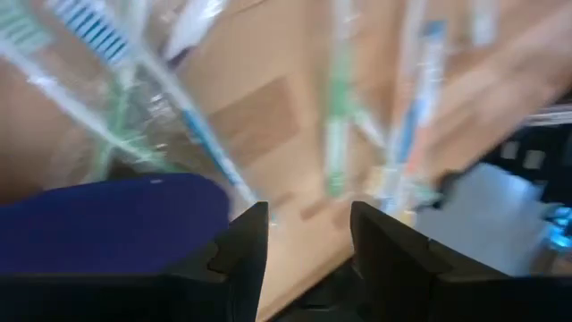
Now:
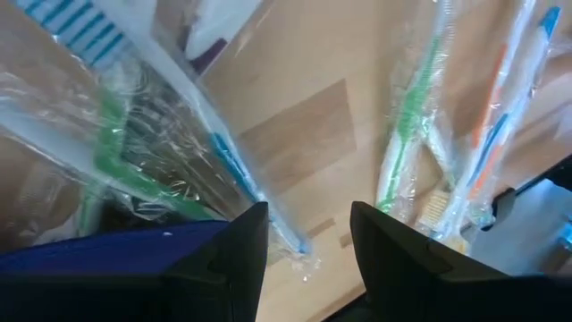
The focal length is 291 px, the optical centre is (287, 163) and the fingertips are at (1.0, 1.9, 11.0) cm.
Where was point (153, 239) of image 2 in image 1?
[143, 184]
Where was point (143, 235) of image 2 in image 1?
[134, 182]
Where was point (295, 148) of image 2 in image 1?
[252, 127]
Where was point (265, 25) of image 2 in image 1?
[220, 36]
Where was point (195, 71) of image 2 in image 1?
[170, 68]
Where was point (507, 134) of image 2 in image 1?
[428, 118]
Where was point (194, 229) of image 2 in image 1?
[175, 178]
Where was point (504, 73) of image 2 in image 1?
[409, 70]
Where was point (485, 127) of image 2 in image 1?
[405, 112]
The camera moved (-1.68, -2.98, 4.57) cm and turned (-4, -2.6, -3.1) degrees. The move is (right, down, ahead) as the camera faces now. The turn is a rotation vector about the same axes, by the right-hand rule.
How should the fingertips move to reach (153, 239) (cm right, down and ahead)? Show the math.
Match in image 1: (143, 184)
Lens distortion: small
Corrected for the turn = (143, 184) rotated by (4, 2.6, 3.1) degrees = (159, 156)
Shift in y = 156 - 239 = -83 px
Pixels from centre = 156 - 163 = -7 px
Depth = (focal length * move down - pixels from centre * move ahead) / shift = (291 * (-2.98) - (-7) * 4.57) / (-83) = (-867.18 - (-31.99)) / (-83) = -835.19 / (-83) = 10.1 cm
Right of the camera = (x - centre x) * depth / focal length = (153 - 287) * 10.1 / 291 = -4.7 cm
Down from the camera = (y - centre y) * depth / focal length = (239 - 163) * 10.1 / 291 = 2.6 cm
Offset = (right, down, depth) - fingertips = (-4.7, 2.6, 10.1) - (1.0, 1.9, 11.0) = (-5.7, 0.7, -0.9) cm
Would closing now pinch that exact spot? no
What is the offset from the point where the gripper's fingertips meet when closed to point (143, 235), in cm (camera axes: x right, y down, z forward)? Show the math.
Match in image 1: (134, 182)
Lens distortion: small
Corrected for the turn = (134, 182) rotated by (4, 2.6, 3.1) degrees = (150, 154)
Shift in y = 154 - 235 = -81 px
Pixels from centre = 154 - 163 = -9 px
Depth = (focal length * move down - pixels from centre * move ahead) / shift = (291 * (-2.98) - (-9) * 4.57) / (-81) = (-867.18 - (-41.13)) / (-81) = -826.05 / (-81) = 10.2 cm
Right of the camera = (x - centre x) * depth / focal length = (143 - 287) * 10.2 / 291 = -5.0 cm
Down from the camera = (y - centre y) * depth / focal length = (235 - 163) * 10.2 / 291 = 2.5 cm
Offset = (right, down, depth) - fingertips = (-5.0, 2.5, 10.2) - (1.0, 1.9, 11.0) = (-6.0, 0.6, -0.8) cm
Would closing now pinch that exact spot? no
